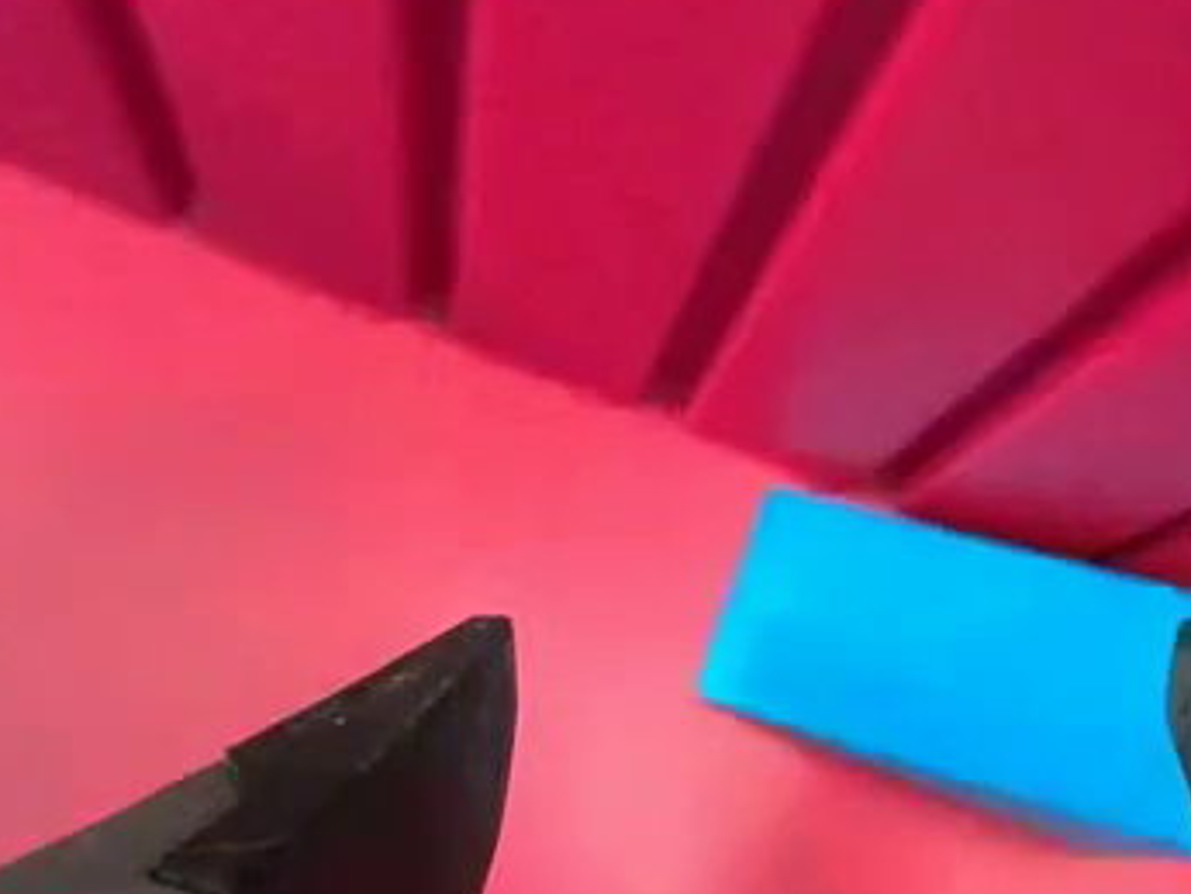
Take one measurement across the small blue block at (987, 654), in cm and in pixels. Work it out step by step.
True span ~ 3.1 cm
Edge pixels: (948, 788), (1019, 550)
Span in pixels = sqrt((1019 - 948)**2 + (788 - 550)**2) = 248 px
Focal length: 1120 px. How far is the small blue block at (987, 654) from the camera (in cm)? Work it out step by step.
Depth = focal length * true span / span in pixels = 1120 * 3.1 / 248 = 14.0 cm
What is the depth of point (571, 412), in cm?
15.6
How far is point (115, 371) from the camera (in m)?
0.141
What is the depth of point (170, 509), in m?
0.138
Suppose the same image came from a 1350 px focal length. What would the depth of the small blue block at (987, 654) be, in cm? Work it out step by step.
Depth = focal length * true span / span in pixels = 1350 * 3.1 / 248 = 16.9 cm
